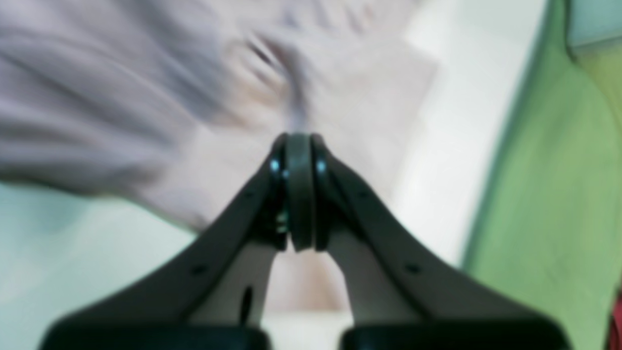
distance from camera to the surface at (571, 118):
318 millimeters
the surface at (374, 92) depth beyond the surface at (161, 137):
57 millimeters
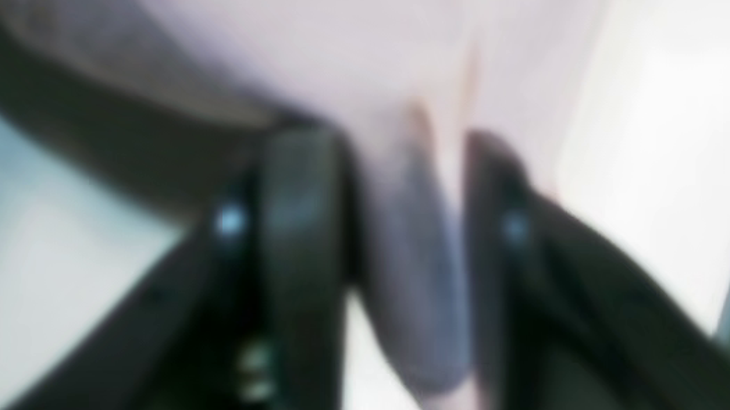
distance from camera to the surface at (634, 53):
214 millimeters
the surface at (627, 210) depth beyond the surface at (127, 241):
54 millimeters
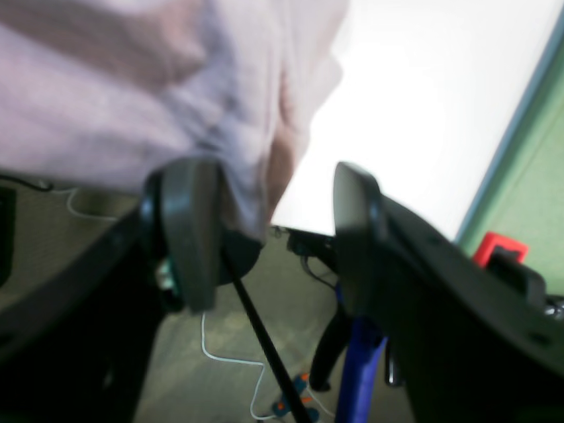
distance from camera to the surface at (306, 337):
1066 millimeters
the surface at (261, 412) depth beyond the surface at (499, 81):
982 millimeters
